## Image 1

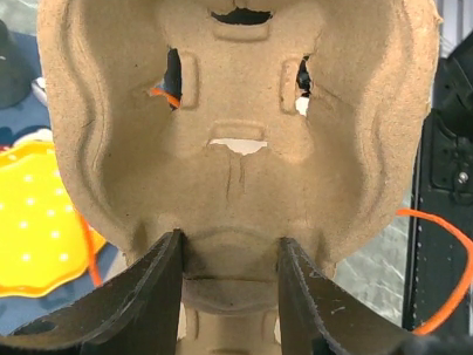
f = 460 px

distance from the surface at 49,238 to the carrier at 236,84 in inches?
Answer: 17.6 in
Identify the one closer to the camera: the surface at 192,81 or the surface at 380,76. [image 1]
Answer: The surface at 380,76
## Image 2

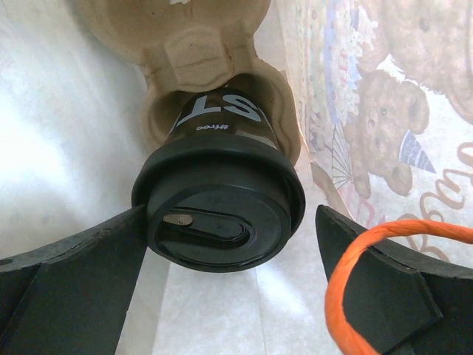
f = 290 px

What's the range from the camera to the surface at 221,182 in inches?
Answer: 4.7 in
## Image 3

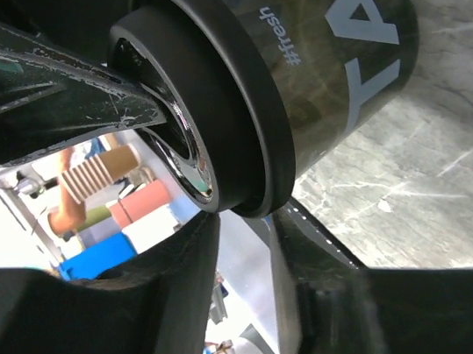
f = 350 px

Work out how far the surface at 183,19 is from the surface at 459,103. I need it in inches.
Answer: 4.6 in
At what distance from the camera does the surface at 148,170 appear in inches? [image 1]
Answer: 6.4 in
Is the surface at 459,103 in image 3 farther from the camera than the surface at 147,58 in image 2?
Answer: Nope
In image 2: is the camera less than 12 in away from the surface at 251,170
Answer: Yep
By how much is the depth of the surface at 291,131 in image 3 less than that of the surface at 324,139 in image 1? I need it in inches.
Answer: 2.5 in
